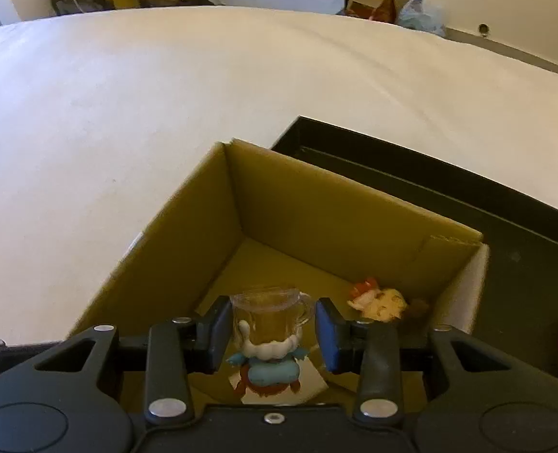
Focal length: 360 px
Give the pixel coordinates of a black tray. (529, 247)
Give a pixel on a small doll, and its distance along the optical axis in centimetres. (380, 302), 20.5 centimetres
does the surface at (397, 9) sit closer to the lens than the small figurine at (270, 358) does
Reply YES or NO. NO
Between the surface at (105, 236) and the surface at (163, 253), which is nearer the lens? The surface at (163, 253), by the look of it.
